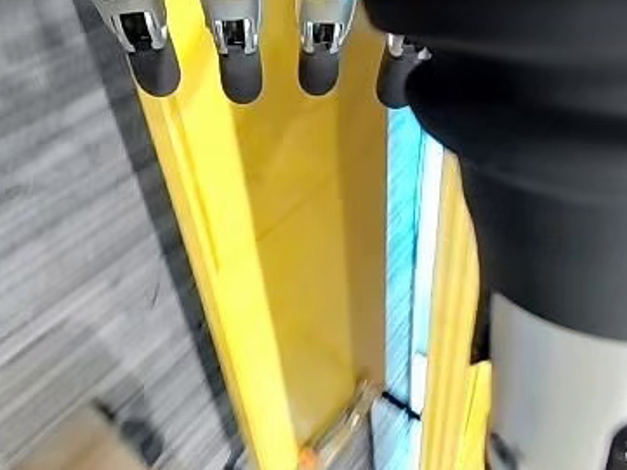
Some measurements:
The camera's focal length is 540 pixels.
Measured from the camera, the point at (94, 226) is 0.846m away.
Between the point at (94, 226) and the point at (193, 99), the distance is 0.327m.
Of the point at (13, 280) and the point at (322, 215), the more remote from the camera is the point at (322, 215).
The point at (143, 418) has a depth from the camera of 1.105m.
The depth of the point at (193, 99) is 0.642m.
